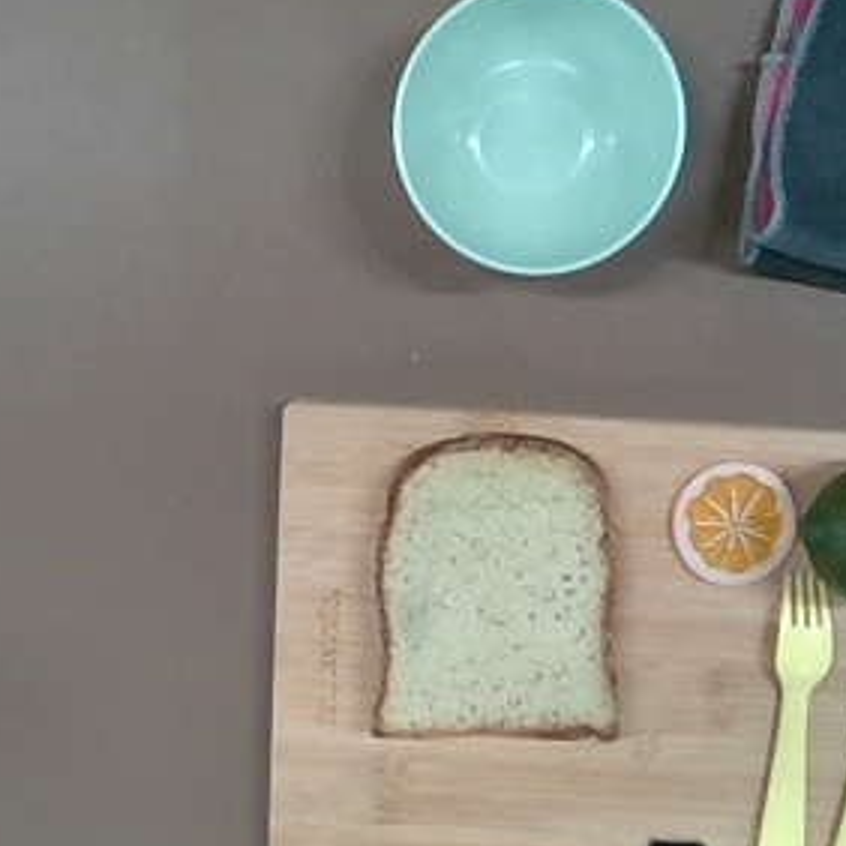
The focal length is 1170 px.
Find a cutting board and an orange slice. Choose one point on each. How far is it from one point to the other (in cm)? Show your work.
Cutting board: pixel (466, 814), depth: about 56.5 cm
Orange slice: pixel (733, 514), depth: about 53.1 cm
Gap across the image: about 19.1 cm
Depth gap = 56.5 - 53.1 = 3.4 cm
Total distance = sqrt(gap across the image^2 + depth gap^2) = sqrt(19.1^2 + 3.4^2) = 19.4 cm
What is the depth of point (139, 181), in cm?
53.9
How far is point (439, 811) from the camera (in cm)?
56.6
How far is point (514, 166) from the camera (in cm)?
51.9
